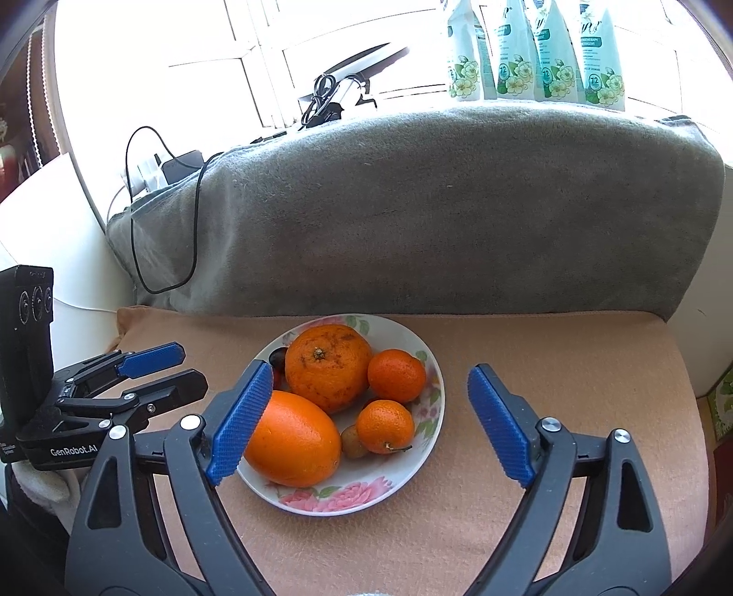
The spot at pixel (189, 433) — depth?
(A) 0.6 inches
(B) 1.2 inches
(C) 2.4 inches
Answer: C
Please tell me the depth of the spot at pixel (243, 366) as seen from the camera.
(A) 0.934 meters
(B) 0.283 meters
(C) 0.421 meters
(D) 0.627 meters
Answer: B
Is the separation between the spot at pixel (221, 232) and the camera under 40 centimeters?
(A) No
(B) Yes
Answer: B
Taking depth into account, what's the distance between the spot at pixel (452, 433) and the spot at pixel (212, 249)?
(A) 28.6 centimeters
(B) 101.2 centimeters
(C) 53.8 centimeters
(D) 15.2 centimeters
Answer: A
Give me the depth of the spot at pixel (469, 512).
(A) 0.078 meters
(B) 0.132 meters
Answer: B
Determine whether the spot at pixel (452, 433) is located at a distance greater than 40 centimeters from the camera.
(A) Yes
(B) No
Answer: B
